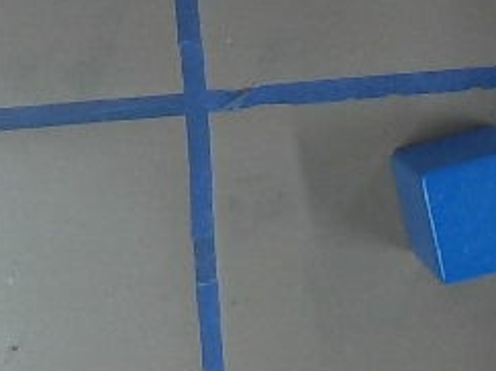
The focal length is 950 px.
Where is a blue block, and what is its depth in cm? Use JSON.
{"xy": [472, 186], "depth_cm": 37.5}
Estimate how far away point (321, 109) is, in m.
0.417
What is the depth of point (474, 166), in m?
0.373
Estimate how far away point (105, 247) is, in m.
0.435
